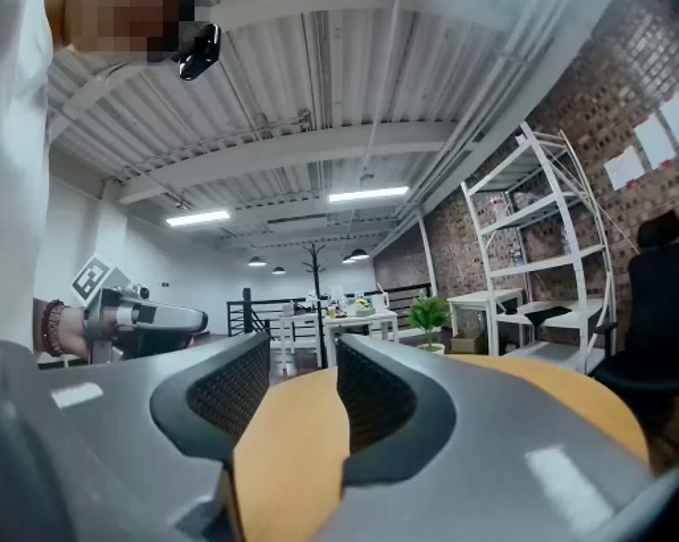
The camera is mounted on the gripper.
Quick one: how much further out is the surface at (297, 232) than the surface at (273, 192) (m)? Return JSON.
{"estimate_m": 1.40}
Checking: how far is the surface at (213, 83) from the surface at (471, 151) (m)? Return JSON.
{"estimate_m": 3.33}
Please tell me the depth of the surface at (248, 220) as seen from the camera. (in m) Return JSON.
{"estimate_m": 3.87}
